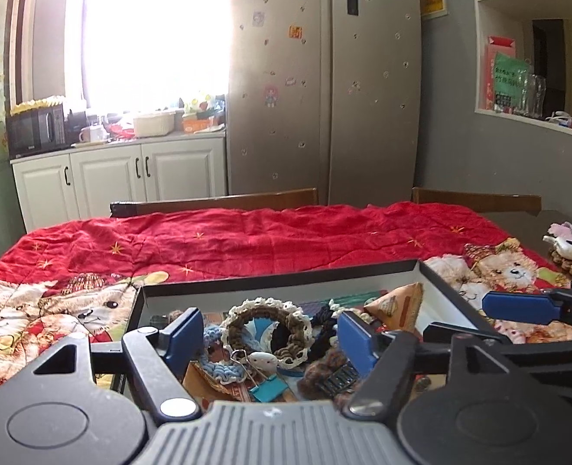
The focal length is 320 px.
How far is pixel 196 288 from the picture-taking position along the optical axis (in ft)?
1.038

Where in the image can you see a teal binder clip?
[267,391]

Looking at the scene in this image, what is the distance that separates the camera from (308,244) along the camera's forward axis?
0.475m

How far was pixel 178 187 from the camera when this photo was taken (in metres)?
1.700

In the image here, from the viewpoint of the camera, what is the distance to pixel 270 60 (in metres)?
1.209

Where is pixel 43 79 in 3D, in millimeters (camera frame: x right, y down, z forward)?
(-1654, -1067, 1558)

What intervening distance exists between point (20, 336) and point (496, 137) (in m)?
1.468

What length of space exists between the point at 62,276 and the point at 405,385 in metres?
0.450

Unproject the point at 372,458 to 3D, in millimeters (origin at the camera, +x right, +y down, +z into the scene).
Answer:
(16, 40, 45)

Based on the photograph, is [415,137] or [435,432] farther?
[415,137]

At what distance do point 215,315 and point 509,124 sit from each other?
4.054ft

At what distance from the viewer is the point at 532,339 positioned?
0.270 m

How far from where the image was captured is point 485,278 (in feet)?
1.295

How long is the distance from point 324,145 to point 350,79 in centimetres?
32.8

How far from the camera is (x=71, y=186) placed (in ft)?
5.100

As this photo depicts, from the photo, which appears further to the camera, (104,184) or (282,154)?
(104,184)

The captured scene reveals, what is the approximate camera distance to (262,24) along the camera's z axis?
1139mm

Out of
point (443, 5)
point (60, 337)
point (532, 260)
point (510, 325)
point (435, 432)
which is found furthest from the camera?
point (443, 5)
